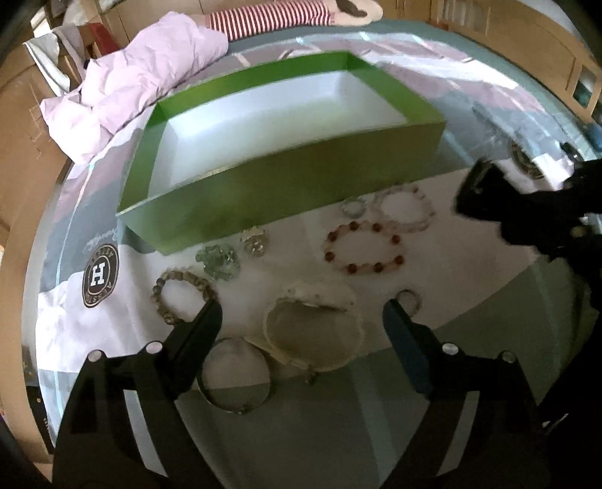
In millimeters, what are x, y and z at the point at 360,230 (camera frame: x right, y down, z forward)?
(49, -7, 186)

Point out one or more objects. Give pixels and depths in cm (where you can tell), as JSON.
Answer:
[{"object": "open green box", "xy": [286, 199], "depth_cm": 18.1}, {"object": "small ring", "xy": [410, 299]}, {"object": "pale pink bead bracelet", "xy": [406, 207]}, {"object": "brown bead bracelet", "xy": [181, 293]}, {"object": "cream shell bracelet", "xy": [312, 331]}, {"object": "metal bangle", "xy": [237, 376]}]

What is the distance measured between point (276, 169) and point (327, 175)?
4.1 centimetres

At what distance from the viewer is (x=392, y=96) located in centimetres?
20.4

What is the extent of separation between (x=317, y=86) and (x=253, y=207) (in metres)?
0.230

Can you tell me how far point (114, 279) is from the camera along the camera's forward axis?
0.186 metres

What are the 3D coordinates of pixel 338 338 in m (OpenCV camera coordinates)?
(0.026, 0.068, 0.147)

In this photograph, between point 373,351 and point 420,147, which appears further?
point 420,147

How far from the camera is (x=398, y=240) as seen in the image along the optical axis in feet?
0.579

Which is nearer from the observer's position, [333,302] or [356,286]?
[333,302]

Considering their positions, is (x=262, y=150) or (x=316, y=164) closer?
(x=316, y=164)

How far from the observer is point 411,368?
2.92 inches

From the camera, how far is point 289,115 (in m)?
0.275

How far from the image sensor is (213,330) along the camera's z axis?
0.102 m

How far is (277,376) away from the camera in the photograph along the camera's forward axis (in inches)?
5.44

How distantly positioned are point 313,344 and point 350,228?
0.096 m

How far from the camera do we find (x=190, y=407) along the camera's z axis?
0.123 meters

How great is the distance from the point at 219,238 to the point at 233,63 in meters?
0.528
